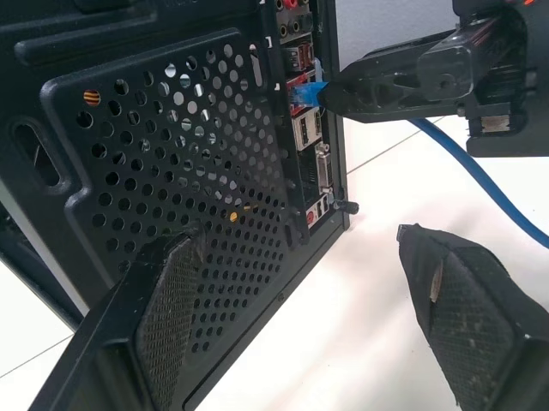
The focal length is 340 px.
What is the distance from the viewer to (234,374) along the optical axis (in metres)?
0.189

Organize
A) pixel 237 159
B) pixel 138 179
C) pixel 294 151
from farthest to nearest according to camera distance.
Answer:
pixel 294 151 > pixel 237 159 > pixel 138 179

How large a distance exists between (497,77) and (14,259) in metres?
0.379

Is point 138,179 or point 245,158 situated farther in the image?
point 245,158

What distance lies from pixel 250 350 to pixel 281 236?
7.0cm

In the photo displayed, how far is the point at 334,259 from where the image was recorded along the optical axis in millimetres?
254

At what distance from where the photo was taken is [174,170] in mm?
134

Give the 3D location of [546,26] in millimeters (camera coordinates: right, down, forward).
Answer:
(78, -51, 95)

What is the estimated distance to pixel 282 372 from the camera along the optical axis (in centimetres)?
18.8

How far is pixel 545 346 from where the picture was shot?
55 mm

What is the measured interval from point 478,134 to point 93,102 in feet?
0.437

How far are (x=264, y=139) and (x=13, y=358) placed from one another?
22.3cm

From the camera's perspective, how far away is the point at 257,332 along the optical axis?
0.676ft

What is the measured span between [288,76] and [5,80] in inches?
5.07

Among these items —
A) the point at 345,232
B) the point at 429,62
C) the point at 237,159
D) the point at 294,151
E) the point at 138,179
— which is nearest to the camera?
the point at 429,62

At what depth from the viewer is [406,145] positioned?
37.6 cm

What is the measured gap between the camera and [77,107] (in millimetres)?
102

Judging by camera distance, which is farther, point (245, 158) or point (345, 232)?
point (345, 232)

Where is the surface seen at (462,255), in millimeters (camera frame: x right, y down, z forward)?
(41, 11, 72)

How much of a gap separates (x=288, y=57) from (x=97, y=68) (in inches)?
4.18

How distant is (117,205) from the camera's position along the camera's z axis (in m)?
0.119

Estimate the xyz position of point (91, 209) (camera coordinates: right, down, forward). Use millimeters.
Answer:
(-61, 1, 111)

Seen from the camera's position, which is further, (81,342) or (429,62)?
(429,62)
